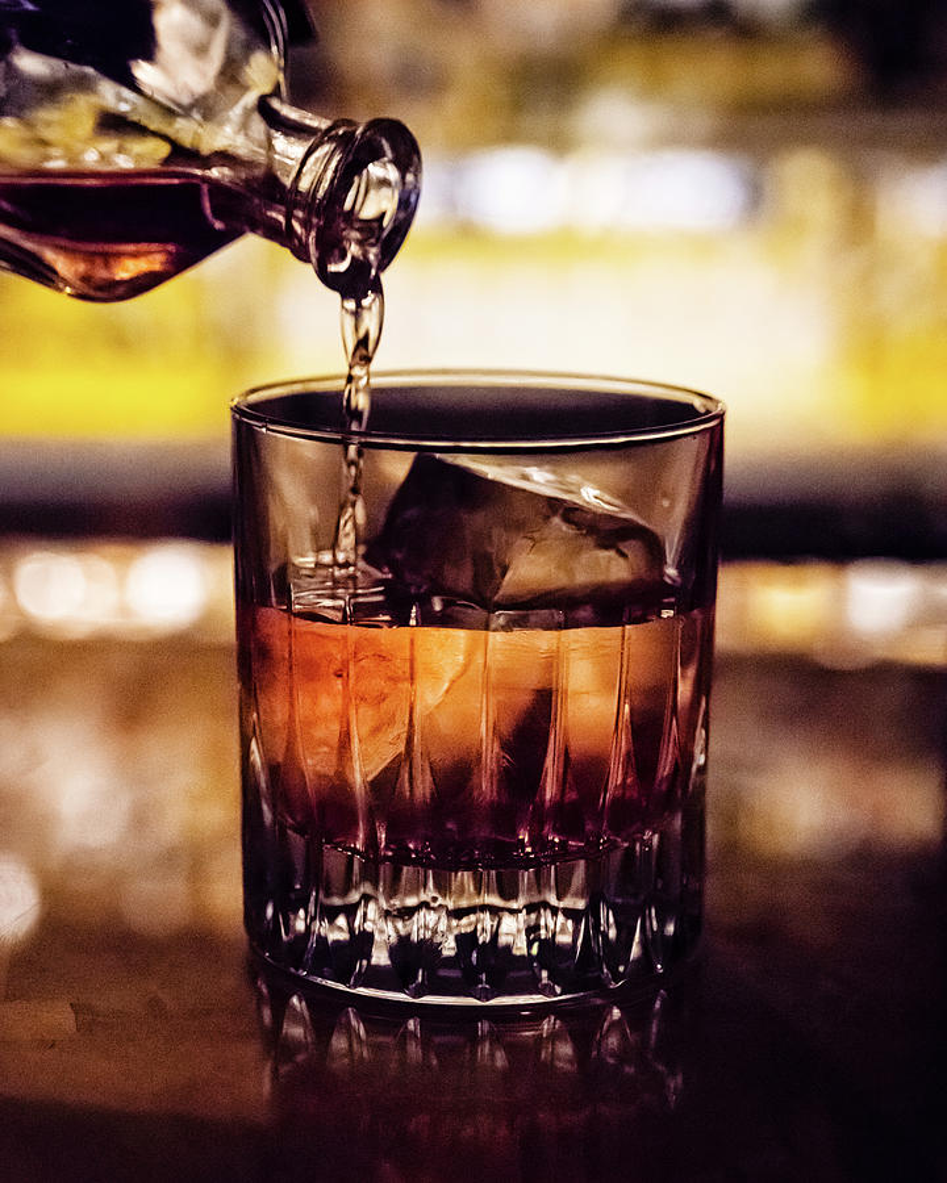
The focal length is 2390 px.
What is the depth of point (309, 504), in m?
0.385
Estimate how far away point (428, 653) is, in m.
0.384
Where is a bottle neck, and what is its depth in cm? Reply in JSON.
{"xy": [342, 192], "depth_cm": 41.5}
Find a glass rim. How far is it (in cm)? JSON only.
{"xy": [499, 380], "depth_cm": 45.0}
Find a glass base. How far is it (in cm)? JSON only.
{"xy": [478, 919], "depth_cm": 38.6}
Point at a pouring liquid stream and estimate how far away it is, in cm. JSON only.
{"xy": [354, 423], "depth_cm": 42.3}
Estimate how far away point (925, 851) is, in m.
0.455
